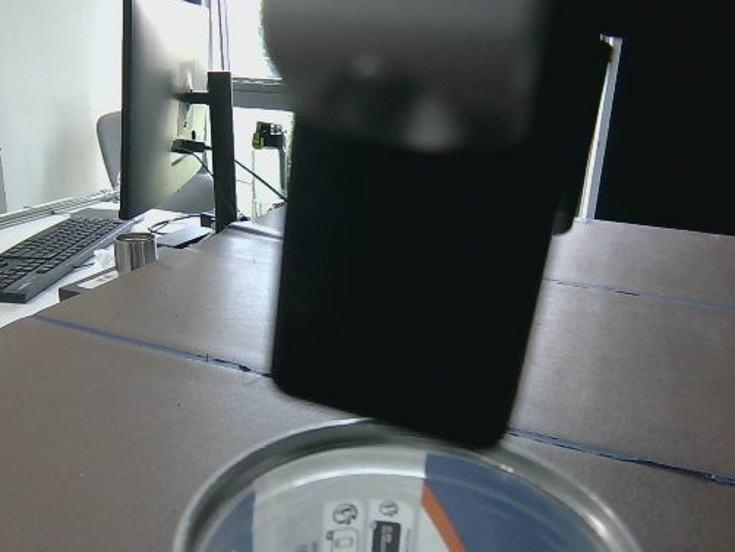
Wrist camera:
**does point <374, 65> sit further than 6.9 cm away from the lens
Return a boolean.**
true

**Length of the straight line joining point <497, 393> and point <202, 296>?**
~71.4 cm

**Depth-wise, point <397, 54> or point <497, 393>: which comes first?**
point <397, 54>

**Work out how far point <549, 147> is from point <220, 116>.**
~113.6 cm

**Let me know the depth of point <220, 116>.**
~117.0 cm

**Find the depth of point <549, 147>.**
~10.0 cm

